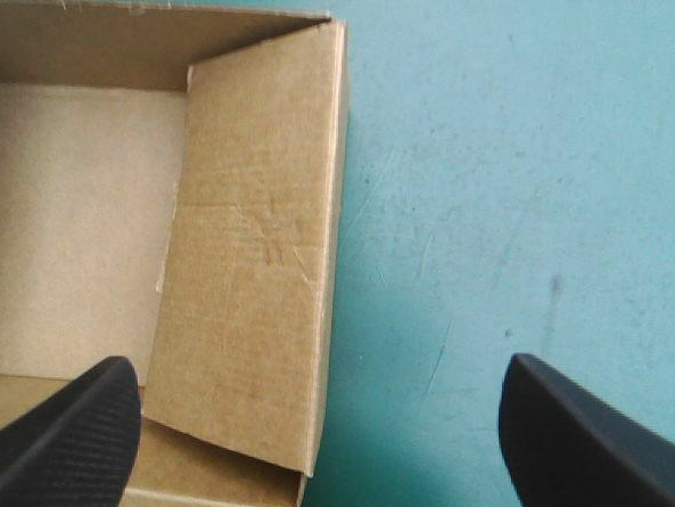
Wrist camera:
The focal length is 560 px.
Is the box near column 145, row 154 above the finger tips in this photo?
yes
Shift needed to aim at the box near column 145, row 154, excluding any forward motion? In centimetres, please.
left: 10.0 cm, up: 0.6 cm
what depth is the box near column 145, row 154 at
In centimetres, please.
approx. 33.5 cm
